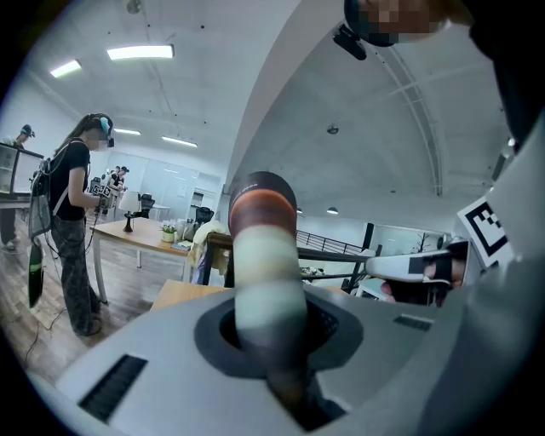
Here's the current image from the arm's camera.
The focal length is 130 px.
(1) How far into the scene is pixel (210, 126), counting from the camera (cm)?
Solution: Estimated at 333.2 cm.
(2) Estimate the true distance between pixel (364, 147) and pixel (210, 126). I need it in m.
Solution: About 4.451 m.
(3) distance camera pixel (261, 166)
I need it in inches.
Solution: 199.9 in from the camera.
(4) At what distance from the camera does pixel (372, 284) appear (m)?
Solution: Somewhere near 1.115 m.
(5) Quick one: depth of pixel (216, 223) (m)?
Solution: Its depth is about 0.746 m.
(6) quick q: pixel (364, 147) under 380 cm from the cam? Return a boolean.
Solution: True
